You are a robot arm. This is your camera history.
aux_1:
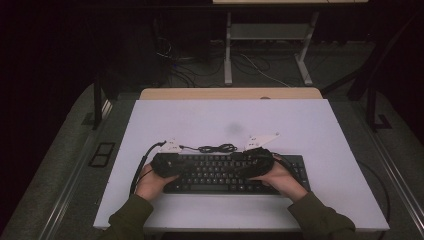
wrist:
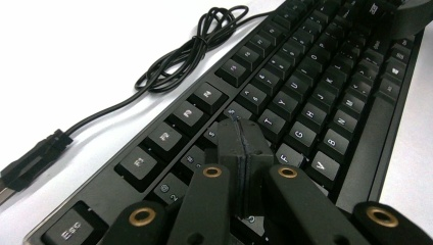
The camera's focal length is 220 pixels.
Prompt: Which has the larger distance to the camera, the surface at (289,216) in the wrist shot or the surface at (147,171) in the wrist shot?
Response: surface at (147,171) in the wrist shot

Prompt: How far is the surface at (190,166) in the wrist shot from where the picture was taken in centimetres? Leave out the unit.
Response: 11.2

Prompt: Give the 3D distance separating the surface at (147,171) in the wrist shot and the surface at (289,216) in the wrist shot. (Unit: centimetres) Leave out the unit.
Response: 7.3

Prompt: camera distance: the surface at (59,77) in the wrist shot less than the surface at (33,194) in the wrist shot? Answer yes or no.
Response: No

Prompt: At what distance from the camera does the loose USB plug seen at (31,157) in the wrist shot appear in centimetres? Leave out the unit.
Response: 11.6

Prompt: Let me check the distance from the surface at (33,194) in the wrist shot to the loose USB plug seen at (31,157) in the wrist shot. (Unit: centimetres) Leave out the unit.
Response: 1.9

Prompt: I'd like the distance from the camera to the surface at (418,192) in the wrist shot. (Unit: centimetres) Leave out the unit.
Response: 14.4

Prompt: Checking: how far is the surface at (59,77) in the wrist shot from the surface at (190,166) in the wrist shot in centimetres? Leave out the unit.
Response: 12.1

